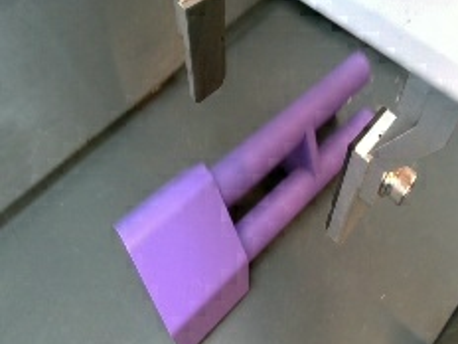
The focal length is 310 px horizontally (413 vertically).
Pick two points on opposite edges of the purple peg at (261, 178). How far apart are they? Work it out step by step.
True size ≈ 14.6 cm
Edges: (150, 291), (367, 73)
Size in pixels = √((367 − 150)² + (291 − 73)²) = 308 px
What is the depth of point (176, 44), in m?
0.228
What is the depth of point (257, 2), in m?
0.264
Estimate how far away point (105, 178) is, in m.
0.197
